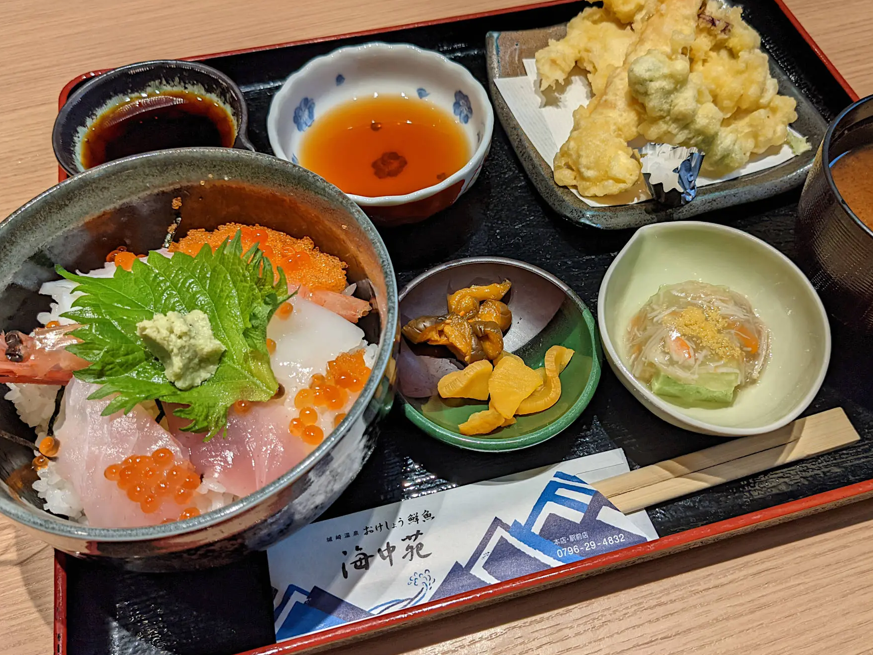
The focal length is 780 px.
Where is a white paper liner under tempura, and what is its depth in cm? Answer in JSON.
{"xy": [559, 122], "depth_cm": 35.8}
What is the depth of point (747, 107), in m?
0.345
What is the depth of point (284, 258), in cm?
26.3
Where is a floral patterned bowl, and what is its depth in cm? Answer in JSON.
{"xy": [386, 78], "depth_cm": 36.1}
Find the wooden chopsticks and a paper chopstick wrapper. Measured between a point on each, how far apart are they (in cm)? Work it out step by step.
Wooden chopsticks: pixel (729, 461), depth ≈ 26.8 cm
Paper chopstick wrapper: pixel (447, 545), depth ≈ 25.2 cm
Difference across the image ≈ 9.9 cm
Depth difference = 26.8 - 25.2 = 1.6 cm
Straight-line distance = sqrt(difference across the image^2 + depth difference^2) = sqrt(9.9^2 + 1.6^2) = 10.0 cm
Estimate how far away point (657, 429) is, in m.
0.277
